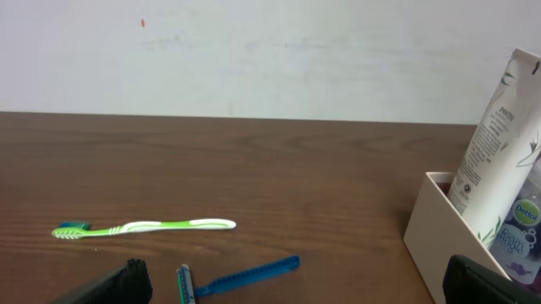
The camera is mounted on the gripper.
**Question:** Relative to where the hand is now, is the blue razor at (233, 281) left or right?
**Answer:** left

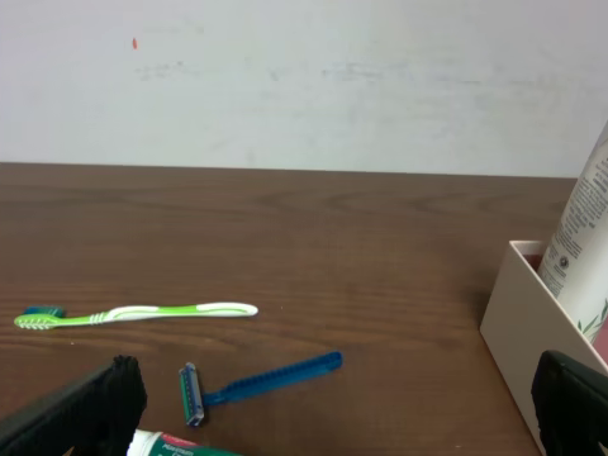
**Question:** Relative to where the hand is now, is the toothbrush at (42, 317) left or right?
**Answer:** left

